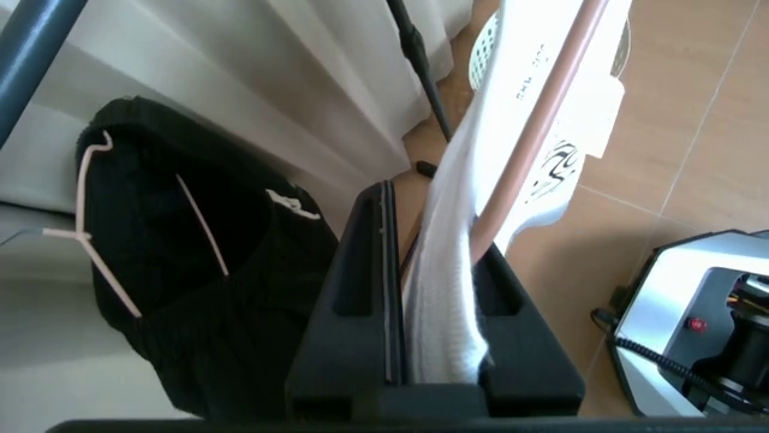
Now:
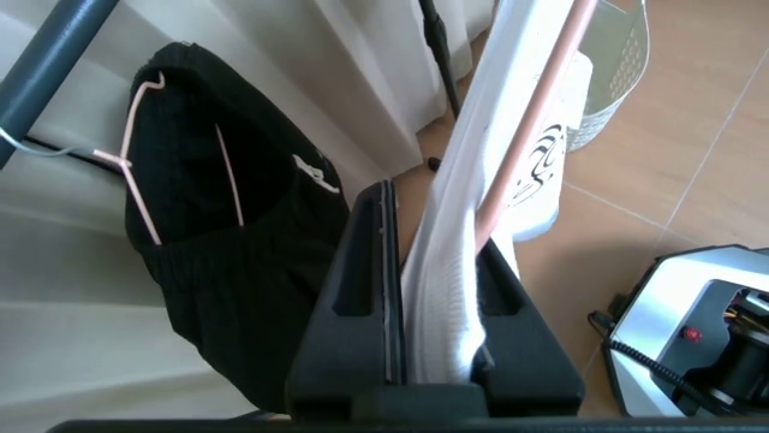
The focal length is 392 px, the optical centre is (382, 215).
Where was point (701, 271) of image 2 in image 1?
[700, 259]
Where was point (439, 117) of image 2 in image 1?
[424, 120]
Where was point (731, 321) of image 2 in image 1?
[733, 306]
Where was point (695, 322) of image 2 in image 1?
[698, 313]
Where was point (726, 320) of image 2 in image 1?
[729, 305]
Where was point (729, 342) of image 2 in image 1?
[734, 329]
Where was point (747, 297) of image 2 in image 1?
[748, 281]
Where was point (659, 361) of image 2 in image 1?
[665, 355]
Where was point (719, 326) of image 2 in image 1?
[722, 314]
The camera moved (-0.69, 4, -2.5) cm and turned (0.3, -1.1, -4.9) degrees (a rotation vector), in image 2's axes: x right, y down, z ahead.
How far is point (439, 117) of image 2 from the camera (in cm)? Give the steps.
Match in image 1: (424, 120)
Lens distortion: small
Corrected for the turn = (424, 120) rotated by (-0.3, 1.1, 4.9) degrees = (439, 126)
Disparity in y = 126 - 117 = 9 px, too small to triangulate
Depth by eye ~ 144.0 cm
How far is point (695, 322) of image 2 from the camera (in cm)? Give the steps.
Match in image 1: (698, 313)
Lens distortion: small
Corrected for the turn = (698, 313) rotated by (-0.3, 1.1, 4.9) degrees = (701, 344)
Disparity in y = 344 - 322 = 22 px
Pixels from centre = 344 - 215 = 129 px
Depth = (focal length * move down - pixels from centre * move ahead) / disparity = (392 * 4 - 129 * (-2.5)) / 22 = (1568 - (-322.5)) / 22 = 1890.5 / 22 = 85.9 cm
